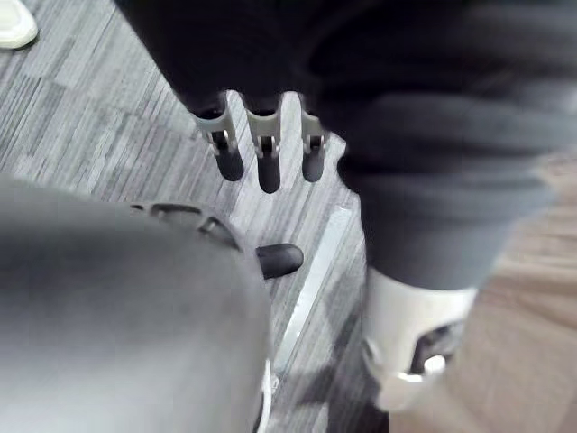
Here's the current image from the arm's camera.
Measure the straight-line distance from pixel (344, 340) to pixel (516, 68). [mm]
615 mm
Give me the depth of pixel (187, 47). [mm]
66 mm
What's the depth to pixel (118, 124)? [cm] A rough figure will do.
55 cm
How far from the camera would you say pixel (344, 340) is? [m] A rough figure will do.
0.60 m
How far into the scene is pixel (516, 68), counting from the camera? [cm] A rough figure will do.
6 cm
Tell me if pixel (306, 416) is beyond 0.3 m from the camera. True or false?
true
